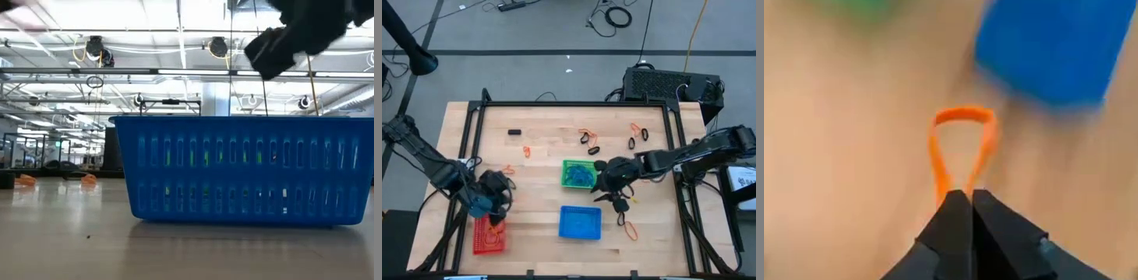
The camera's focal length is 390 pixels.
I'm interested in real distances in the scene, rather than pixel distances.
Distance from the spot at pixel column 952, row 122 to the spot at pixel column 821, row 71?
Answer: ~11.7 cm.
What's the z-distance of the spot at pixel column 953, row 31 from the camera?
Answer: ~35.8 cm.
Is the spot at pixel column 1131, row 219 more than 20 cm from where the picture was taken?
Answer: Yes.
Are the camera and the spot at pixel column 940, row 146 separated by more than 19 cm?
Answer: Yes.
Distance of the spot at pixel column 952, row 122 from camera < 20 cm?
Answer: No.
